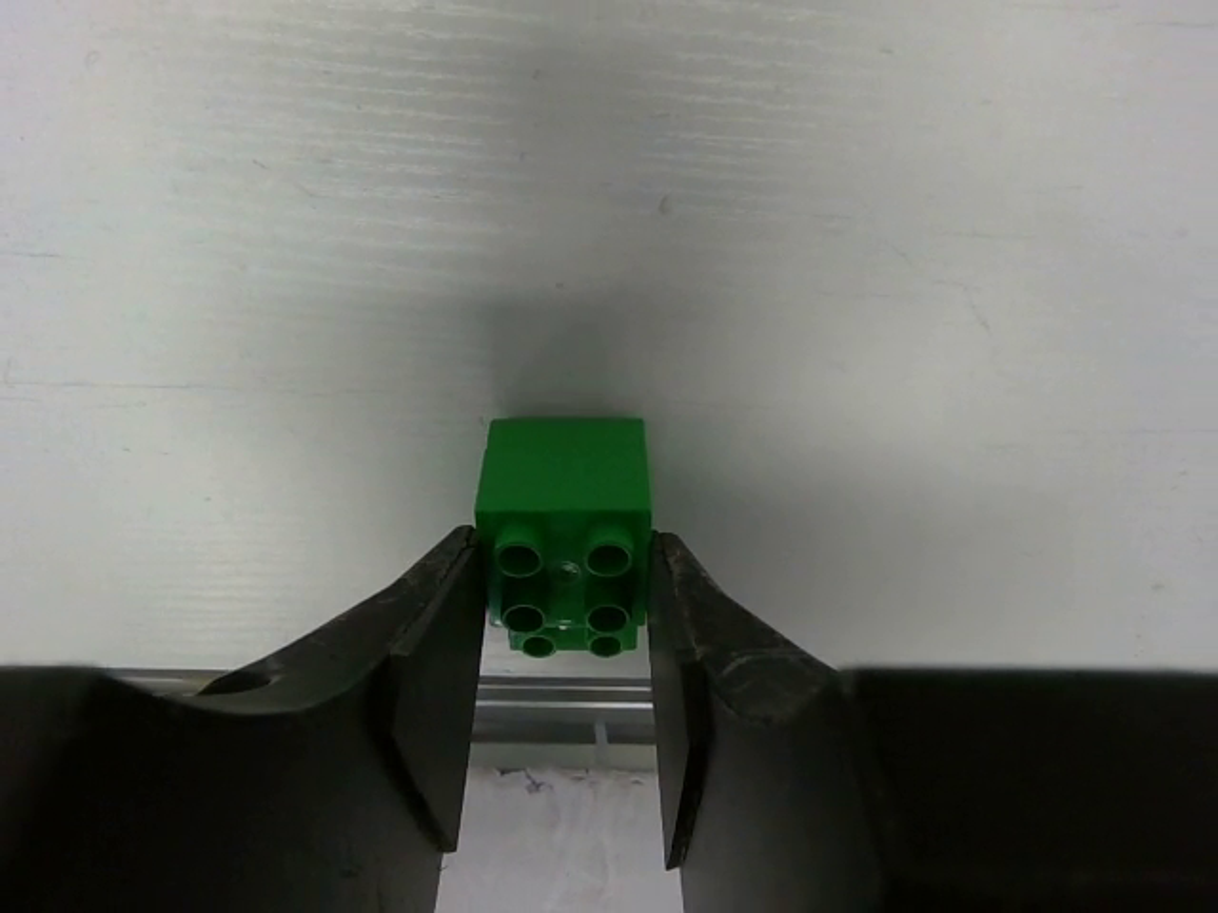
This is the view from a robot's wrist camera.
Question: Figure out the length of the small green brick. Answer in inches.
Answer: 2 in

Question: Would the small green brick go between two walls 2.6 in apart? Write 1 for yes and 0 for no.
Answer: 1

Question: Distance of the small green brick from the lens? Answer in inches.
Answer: 5 in

